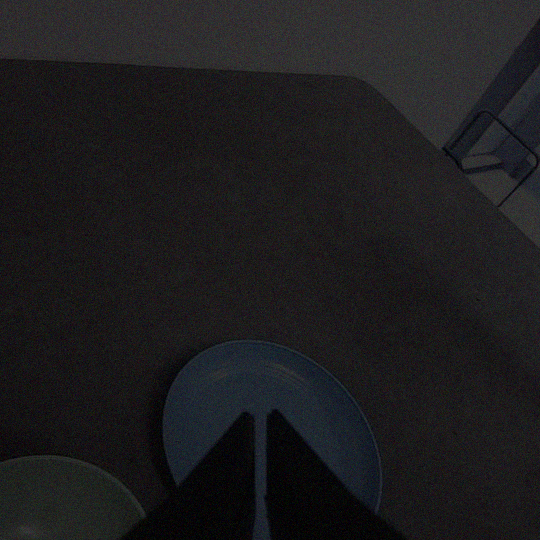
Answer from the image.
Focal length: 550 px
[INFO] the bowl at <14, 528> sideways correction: left: 16.2 centimetres
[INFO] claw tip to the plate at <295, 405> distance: 40.3 centimetres
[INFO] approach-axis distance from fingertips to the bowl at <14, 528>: 18.2 centimetres
